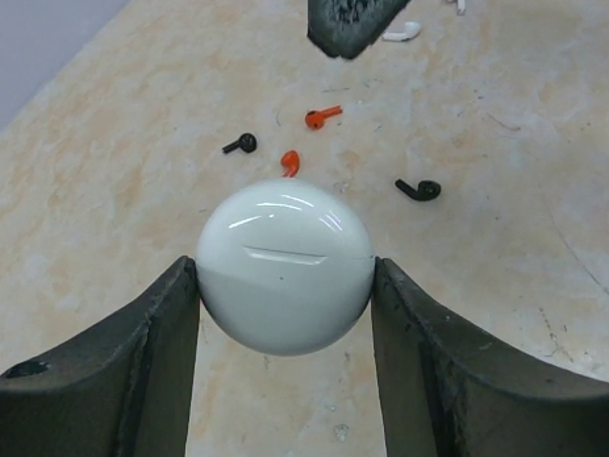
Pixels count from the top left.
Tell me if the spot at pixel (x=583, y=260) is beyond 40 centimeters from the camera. No.
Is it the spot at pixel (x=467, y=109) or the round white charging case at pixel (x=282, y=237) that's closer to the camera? round white charging case at pixel (x=282, y=237)
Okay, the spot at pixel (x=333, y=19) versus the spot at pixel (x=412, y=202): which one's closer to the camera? spot at pixel (x=333, y=19)
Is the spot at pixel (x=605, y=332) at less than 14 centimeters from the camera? No.
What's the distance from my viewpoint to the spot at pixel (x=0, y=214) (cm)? 51.1
